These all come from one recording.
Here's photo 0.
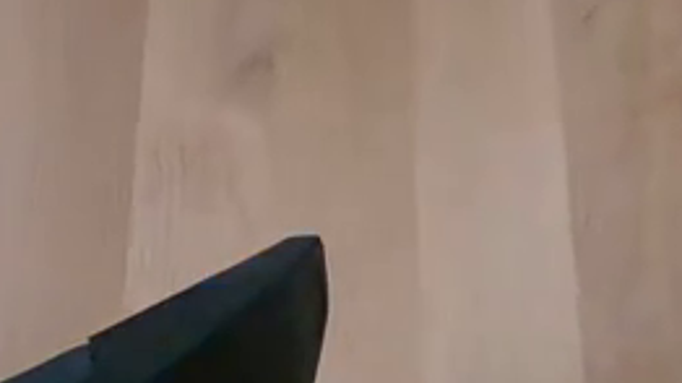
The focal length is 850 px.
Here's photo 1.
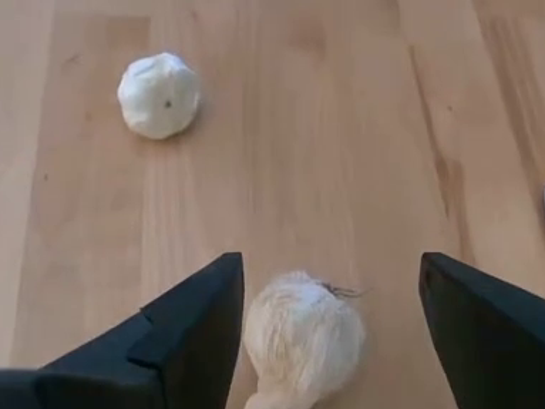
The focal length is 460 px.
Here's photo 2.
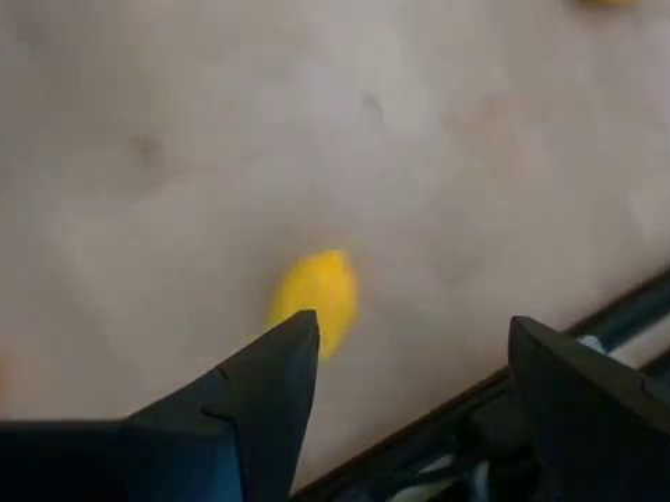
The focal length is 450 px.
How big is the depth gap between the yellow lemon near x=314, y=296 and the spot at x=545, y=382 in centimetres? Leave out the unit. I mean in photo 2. 15.1
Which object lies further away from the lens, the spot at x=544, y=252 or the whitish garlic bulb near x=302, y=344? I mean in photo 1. spot at x=544, y=252
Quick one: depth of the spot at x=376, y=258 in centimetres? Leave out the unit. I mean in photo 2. 27.9
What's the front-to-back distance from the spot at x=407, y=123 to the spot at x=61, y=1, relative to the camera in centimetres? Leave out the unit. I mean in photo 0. 5.6
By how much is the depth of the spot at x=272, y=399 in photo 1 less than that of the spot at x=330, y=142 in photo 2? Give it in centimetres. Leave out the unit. 11.3
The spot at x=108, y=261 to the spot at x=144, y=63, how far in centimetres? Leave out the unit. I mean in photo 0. 6.7
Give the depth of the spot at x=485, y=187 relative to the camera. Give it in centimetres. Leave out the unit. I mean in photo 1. 22.1
